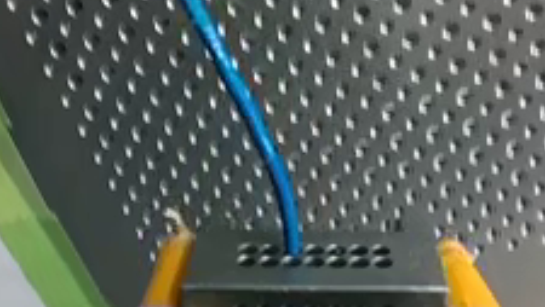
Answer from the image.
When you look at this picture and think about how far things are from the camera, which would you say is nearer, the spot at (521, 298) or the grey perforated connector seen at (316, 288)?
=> The grey perforated connector seen at (316, 288) is closer.
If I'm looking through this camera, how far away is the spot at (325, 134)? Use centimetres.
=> 40.3 centimetres, roughly.
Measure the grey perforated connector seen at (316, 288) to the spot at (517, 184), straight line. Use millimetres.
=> approx 324 millimetres
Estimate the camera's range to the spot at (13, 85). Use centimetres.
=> Close to 40.8 centimetres.
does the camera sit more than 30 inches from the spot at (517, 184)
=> No.
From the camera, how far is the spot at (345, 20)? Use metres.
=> That's 0.363 metres.
